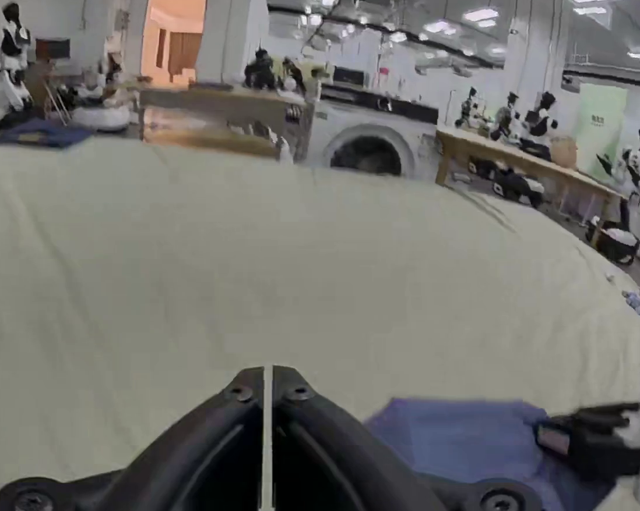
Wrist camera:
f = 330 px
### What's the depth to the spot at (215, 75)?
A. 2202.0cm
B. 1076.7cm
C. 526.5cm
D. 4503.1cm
C. 526.5cm

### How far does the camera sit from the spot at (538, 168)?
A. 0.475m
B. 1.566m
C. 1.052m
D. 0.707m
B. 1.566m

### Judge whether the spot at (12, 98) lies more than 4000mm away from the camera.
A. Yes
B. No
B. No

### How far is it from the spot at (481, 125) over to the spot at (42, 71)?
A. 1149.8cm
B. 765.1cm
B. 765.1cm

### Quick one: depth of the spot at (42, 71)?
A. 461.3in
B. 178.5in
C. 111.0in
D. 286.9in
C. 111.0in

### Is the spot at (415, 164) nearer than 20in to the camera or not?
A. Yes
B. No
B. No

